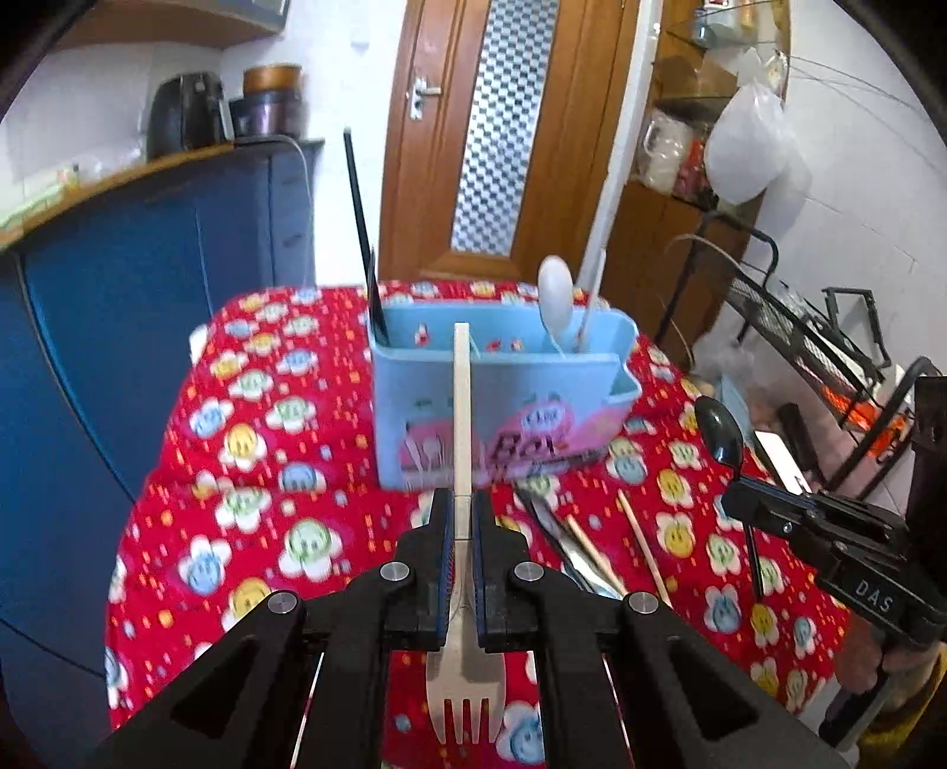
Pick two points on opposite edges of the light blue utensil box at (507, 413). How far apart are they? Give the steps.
Actual size ~ 12.1 cm
Opposite edges: (501, 305), (511, 479)
Size in the image = sqrt((511 - 501)**2 + (479 - 305)**2) = 174 px
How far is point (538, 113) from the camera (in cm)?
102.7
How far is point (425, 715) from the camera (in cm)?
13.4
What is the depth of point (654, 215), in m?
0.913
